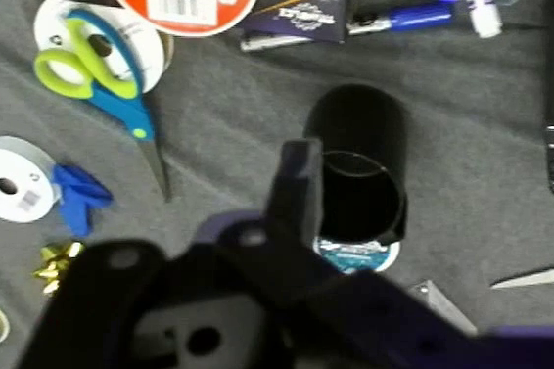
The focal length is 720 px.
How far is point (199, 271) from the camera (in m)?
0.11
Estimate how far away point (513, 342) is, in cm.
9.4
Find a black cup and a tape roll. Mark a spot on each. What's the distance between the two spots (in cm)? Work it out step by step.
Black cup: pixel (356, 120), depth ≈ 51.8 cm
Tape roll: pixel (8, 166), depth ≈ 63.3 cm
Gap in the image plane ≈ 31.4 cm
Depth gap = 63.3 - 51.8 = 11.5 cm
Distance = √(gap in the image plane² + depth gap²) = √(31.4² + 11.5²) = 33.4 cm
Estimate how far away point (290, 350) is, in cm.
10.0
